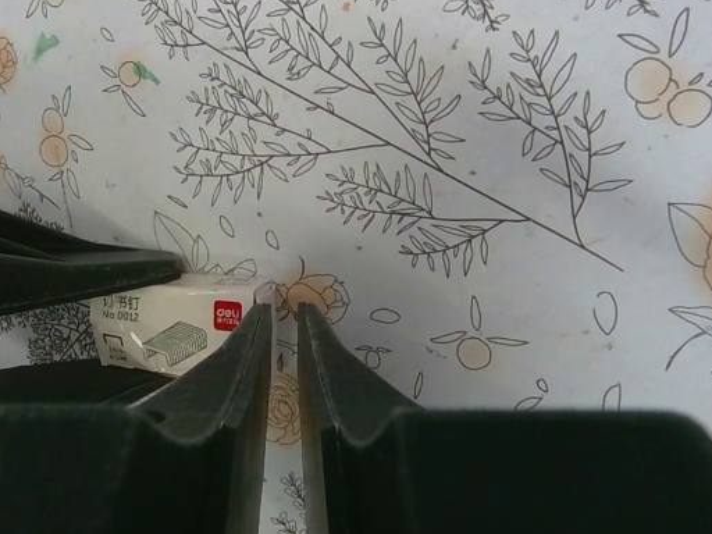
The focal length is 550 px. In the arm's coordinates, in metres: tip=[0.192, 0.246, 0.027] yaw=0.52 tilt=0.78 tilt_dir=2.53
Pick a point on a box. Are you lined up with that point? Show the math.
Box: at (156, 328)
Going straight down, the gripper lands at: (294, 307)
Error right in the image ≈ -0.039 m
Error up in the image ≈ -0.008 m
Image right, in the arm's axes = (cos(yaw), sin(yaw)) = (cos(0.52), sin(0.52)) = (0.868, 0.497)
Image up, in the arm's axes = (-sin(yaw), cos(yaw)) = (-0.497, 0.868)
Move = error right × image right + error up × image up = -0.039 × (0.868, 0.497) + (-0.008) × (-0.497, 0.868) = (-0.030, -0.026) m
Target = tip + move = (0.192, 0.246) + (-0.030, -0.026) = (0.162, 0.220) m
Distance to move = √((-0.030)² + (-0.026)²) = 0.040 m
Lined up (within 0.02 m)? 0.040 ≥ 0.02, so no
